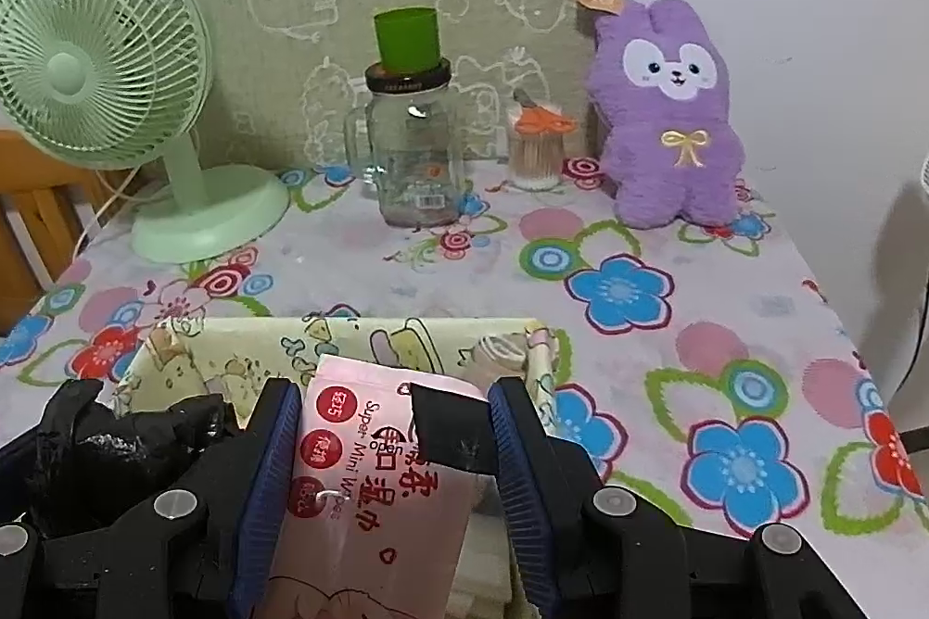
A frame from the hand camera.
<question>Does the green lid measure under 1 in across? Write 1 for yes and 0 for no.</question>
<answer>0</answer>
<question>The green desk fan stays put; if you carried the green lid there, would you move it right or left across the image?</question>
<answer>left</answer>
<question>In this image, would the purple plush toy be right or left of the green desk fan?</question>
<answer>right</answer>
